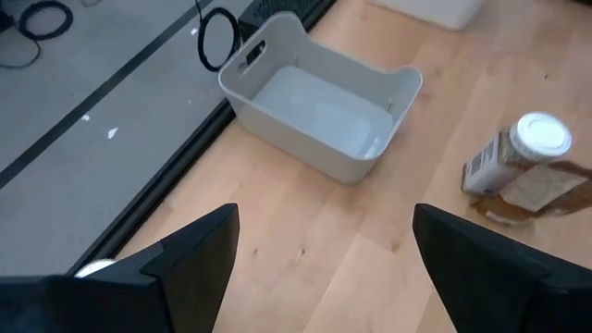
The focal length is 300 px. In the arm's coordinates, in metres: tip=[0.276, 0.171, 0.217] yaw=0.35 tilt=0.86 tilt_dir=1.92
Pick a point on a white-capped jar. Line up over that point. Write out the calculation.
White-capped jar: at (531, 143)
Spot straight below the gripper: (308, 296)
Gap right in the picture ≈ 0.189 m
Gap up in the picture ≈ 0.108 m
Picture right, in the arm's axes = (cos(yaw), sin(yaw)) = (cos(0.35), sin(0.35)) = (0.939, 0.343)
Picture up, in the arm's axes = (-sin(yaw), cos(yaw)) = (-0.343, 0.939)
Move = gap right × picture right + gap up × picture up = 0.189 × (0.939, 0.343) + 0.108 × (-0.343, 0.939) = (0.140, 0.166) m
Goal = tip + move = (0.276, 0.171) + (0.140, 0.166) = (0.416, 0.337) m
Distance to move = √(0.140² + 0.166²) = 0.217 m
Already lined up (within 0.02 m)? 0.217 ≥ 0.02, so no
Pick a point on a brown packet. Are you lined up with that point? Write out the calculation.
Brown packet: at (549, 191)
Spot straight below the gripper: (308, 296)
Gap right in the picture ≈ 0.213 m
Gap up in the picture ≈ 0.077 m
Picture right, in the arm's axes = (cos(yaw), sin(yaw)) = (cos(0.35), sin(0.35)) = (0.939, 0.343)
Picture up, in the arm's axes = (-sin(yaw), cos(yaw)) = (-0.343, 0.939)
Move = gap right × picture right + gap up × picture up = 0.213 × (0.939, 0.343) + 0.077 × (-0.343, 0.939) = (0.174, 0.145) m
Goal = tip + move = (0.276, 0.171) + (0.174, 0.145) = (0.450, 0.316) m
Distance to move = √(0.174² + 0.145²) = 0.226 m
Lined up (within 0.02 m)? 0.226 ≥ 0.02, so no
